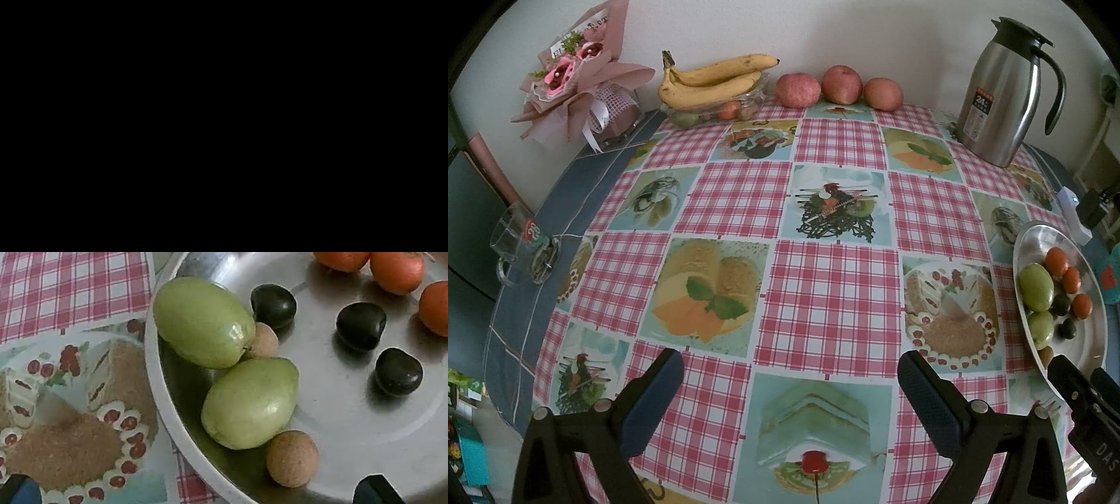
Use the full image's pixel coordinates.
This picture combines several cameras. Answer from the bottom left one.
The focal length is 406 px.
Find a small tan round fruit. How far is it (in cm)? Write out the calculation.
Location: (291, 458)
Opposite edges: (265, 459), (318, 459)
Apparent span = 318 - 265 = 53 px
Physical span ≈ 2.5 cm
Depth = focal length * physical span / apparent span = 406 * 2.5 / 53 = 19.2 cm
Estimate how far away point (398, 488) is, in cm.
17.9
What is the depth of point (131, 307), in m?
0.259
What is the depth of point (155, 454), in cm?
21.0
